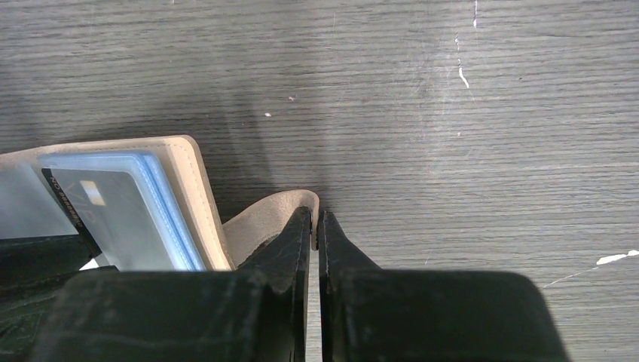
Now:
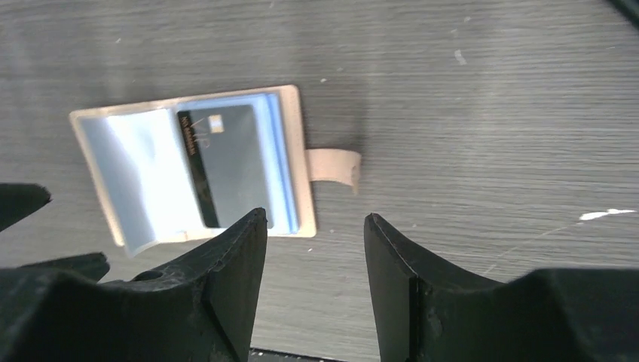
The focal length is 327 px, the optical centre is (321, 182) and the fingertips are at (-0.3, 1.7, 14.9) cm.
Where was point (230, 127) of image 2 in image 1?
[111, 198]
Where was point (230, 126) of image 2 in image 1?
[112, 197]
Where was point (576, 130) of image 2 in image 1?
[604, 165]
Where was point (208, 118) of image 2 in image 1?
[79, 183]
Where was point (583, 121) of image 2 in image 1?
[613, 155]
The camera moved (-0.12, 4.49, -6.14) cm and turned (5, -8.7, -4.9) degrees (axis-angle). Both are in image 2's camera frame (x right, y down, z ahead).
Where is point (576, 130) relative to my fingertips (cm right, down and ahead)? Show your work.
Same point in image 1: (604, 165)
Lens distortion: small
With the camera's turn undone = (604, 165) rotated by (-5, 8.7, 4.9) degrees = (705, 224)
Parallax in x = 705 - 576 = 129 px
Pixels from centre = 705 - 321 = 384 px
Depth = (focal length * move right - pixels from centre * move ahead) / parallax = (327 * (-0.12) - 384 * (-6.14)) / 129 = (-39.24 - (-2357.76)) / 129 = 2318.52 / 129 = 18.0 cm
Right of the camera ~ 14.3 cm
Down from the camera ~ -2.9 cm
Offset = (right, down, depth) - fingertips = (14.3, -2.9, 18.0) - (-0.3, 1.7, 14.9) = (14.6, -4.6, 3.1) cm
Between the fingers? no
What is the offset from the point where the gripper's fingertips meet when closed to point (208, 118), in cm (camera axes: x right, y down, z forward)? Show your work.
Same point in image 1: (79, 183)
Lens distortion: small
With the camera's turn undone = (79, 183) rotated by (-5, 8.7, 4.9) degrees = (148, 193)
Parallax in y = 193 - 118 = 75 px
Pixels from centre = 193 - 182 = 11 px
Depth = (focal length * move down - pixels from centre * move ahead) / parallax = (327 * 4.49 - 11 * (-6.14)) / 75 = (1468.23 - (-67.54)) / 75 = 1535.77 / 75 = 20.5 cm
Right of the camera = (x - centre x) * depth / focal length = (208 - 321) * 20.5 / 327 = -7.1 cm
Down from the camera = (y - centre y) * depth / focal length = (118 - 182) * 20.5 / 327 = -4.0 cm
Offset = (right, down, depth) - fingertips = (-7.1, -4.0, 20.5) - (-0.3, 1.7, 14.9) = (-6.8, -5.7, 5.6) cm
Between the fingers? no
